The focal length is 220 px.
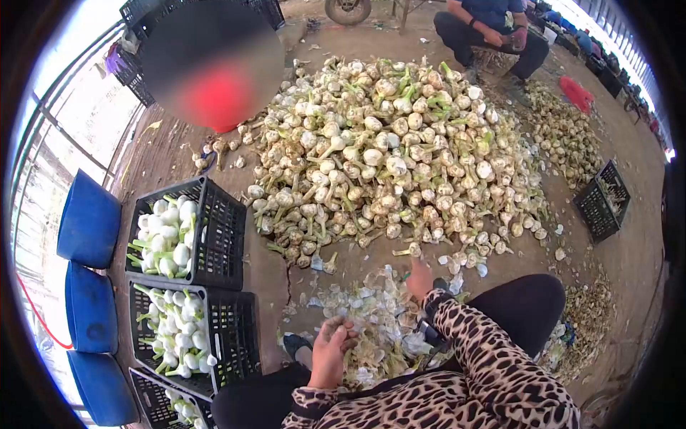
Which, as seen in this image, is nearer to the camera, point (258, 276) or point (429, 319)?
point (429, 319)

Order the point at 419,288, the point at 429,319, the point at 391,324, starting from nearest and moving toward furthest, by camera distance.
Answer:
the point at 429,319 → the point at 419,288 → the point at 391,324

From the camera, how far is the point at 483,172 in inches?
23.19

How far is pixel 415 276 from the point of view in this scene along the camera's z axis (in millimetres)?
512

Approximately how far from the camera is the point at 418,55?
3.261ft

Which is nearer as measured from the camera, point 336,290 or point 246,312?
point 246,312

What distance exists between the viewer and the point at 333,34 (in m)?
1.243

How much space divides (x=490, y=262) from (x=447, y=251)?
0.192 m

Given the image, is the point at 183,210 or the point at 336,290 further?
the point at 336,290

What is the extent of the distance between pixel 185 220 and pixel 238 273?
0.220 meters

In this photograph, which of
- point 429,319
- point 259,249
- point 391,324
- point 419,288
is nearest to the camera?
point 429,319

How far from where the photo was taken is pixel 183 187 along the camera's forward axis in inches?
19.65

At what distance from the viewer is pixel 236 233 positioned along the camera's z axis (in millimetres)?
618

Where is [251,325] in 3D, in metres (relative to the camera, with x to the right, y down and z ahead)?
(-0.255, 0.309, 0.521)

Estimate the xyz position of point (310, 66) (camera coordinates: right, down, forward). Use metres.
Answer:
(-0.194, -0.885, 1.092)

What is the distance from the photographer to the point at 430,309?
419 mm

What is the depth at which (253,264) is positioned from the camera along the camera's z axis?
61.2 cm

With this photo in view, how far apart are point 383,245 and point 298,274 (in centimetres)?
30.0

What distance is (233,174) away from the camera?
2.403ft

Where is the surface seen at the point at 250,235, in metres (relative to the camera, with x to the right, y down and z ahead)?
(-0.289, 0.066, 0.646)

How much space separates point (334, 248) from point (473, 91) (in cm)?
74.2

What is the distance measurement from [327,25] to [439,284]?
2.029 metres

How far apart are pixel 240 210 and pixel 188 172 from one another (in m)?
0.385
